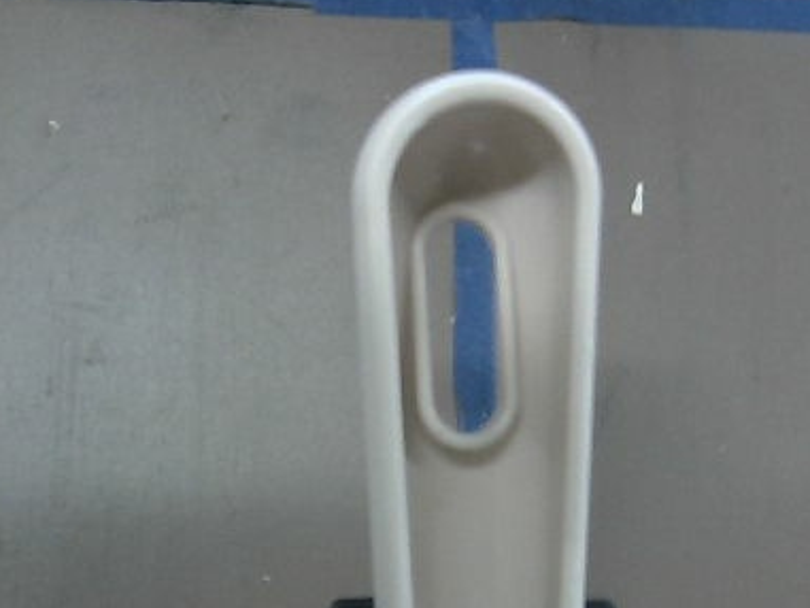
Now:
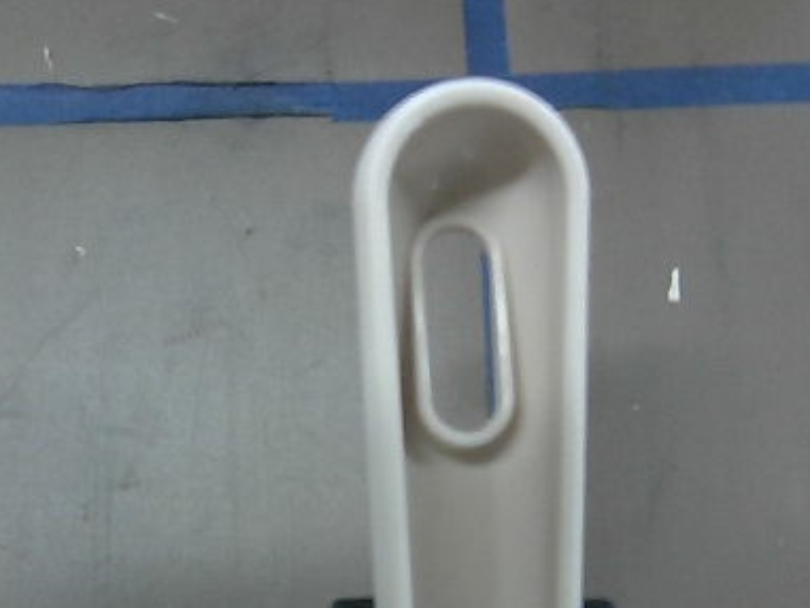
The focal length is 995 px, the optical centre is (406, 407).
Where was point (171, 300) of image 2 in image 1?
[144, 181]
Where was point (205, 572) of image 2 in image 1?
[167, 451]
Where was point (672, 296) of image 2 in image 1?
[635, 210]
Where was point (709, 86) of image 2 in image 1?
[682, 8]
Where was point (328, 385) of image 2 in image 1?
[298, 275]
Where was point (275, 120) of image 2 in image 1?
[256, 7]
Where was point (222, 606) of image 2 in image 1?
[183, 484]
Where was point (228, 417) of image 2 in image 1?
[197, 300]
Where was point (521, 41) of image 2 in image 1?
out of view
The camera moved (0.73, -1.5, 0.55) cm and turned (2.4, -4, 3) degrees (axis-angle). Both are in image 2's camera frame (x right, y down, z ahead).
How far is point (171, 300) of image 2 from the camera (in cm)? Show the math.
In image 1: (144, 181)
Lens distortion: small
With the camera's turn undone = (144, 181) rotated by (-2.4, 4, -3) degrees = (209, 240)
Shift in y = 240 - 300 = -60 px
Pixels from centre = 240 - 407 = -167 px
Depth = (focal length * move down - pixels from centre * move ahead) / shift = (995 * (-1.5) - (-167) * 0.55) / (-60) = (-1492.5 - (-91.85)) / (-60) = -1400.65 / (-60) = 23.3 cm
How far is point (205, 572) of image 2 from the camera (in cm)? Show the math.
In image 1: (167, 451)
Lens distortion: small
With the camera's turn undone = (167, 451) rotated by (-2.4, 4, -3) degrees = (242, 502)
Shift in y = 502 - 572 = -70 px
Pixels from centre = 502 - 407 = 95 px
Depth = (focal length * move down - pixels from centre * move ahead) / shift = (995 * (-1.5) - 95 * 0.55) / (-70) = (-1492.5 - 52.25) / (-70) = -1544.75 / (-70) = 22.1 cm
